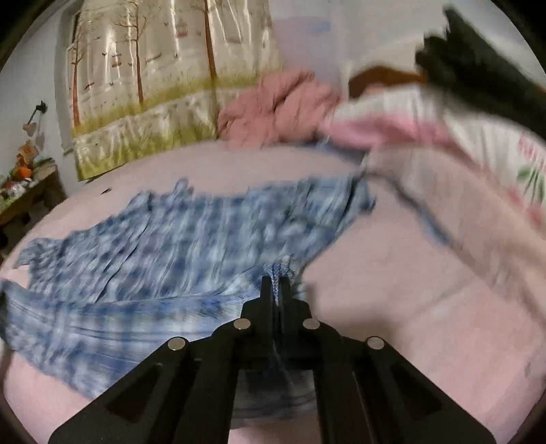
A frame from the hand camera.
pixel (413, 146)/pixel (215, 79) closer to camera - Pixel (413, 146).
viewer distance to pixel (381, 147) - 38cm.
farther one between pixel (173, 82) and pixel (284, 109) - Pixel (173, 82).
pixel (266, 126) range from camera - 86cm.
